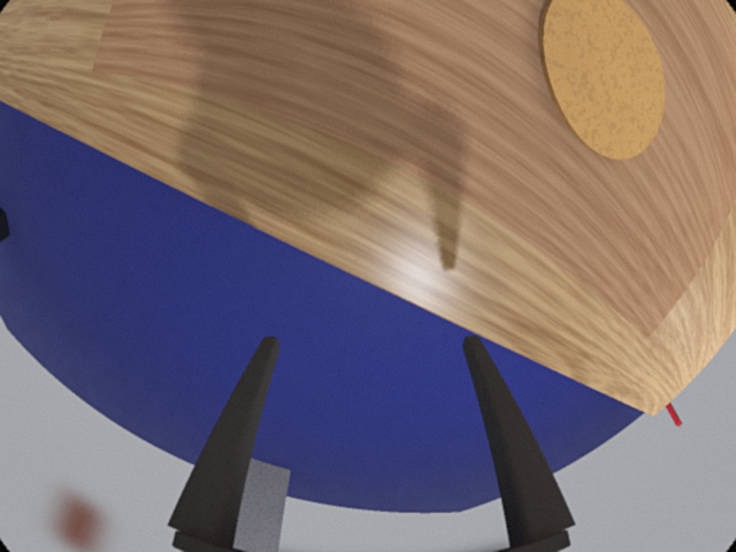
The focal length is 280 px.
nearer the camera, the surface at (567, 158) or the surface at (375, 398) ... the surface at (567, 158)
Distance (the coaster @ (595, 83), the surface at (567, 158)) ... 4.3 centimeters
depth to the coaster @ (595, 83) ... 7.9 centimeters
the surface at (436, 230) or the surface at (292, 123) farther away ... the surface at (436, 230)
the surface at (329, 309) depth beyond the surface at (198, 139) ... 101.1 centimeters
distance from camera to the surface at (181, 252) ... 97.9 centimeters
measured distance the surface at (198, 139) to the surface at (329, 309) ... 103.3 centimeters
